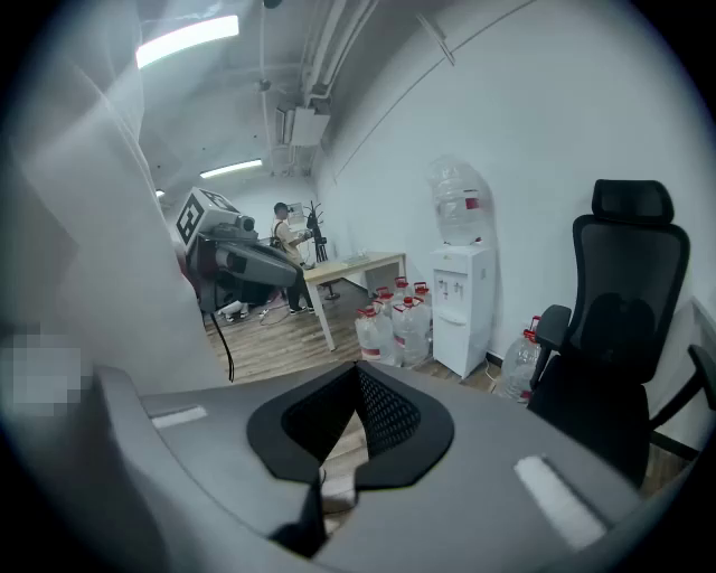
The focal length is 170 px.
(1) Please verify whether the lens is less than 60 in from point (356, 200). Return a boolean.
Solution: false
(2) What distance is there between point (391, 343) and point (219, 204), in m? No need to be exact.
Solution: 1.22 m
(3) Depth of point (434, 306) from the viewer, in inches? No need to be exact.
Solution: 43 in
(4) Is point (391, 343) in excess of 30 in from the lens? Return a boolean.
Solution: true
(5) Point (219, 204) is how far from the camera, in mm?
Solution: 184 mm
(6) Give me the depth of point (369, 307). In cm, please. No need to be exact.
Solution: 120 cm
